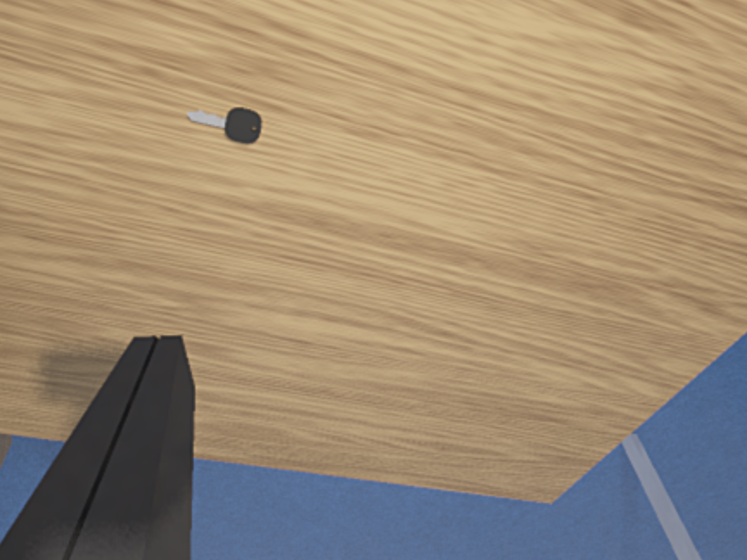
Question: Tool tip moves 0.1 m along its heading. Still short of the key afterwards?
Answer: Yes.

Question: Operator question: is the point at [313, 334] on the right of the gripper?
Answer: Yes.

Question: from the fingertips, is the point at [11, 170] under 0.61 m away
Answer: Yes.

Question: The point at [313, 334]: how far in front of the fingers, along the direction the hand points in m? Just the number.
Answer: 0.278

